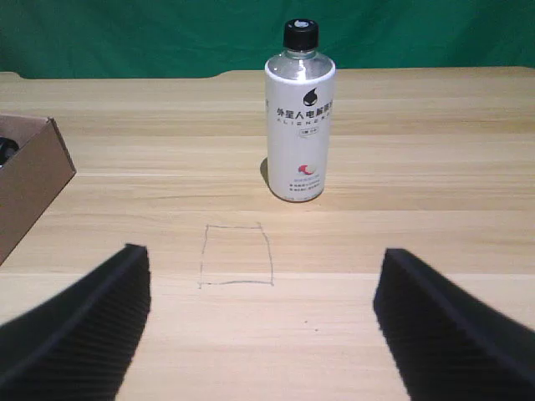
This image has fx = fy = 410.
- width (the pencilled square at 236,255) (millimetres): 69
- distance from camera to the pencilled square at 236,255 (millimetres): 408
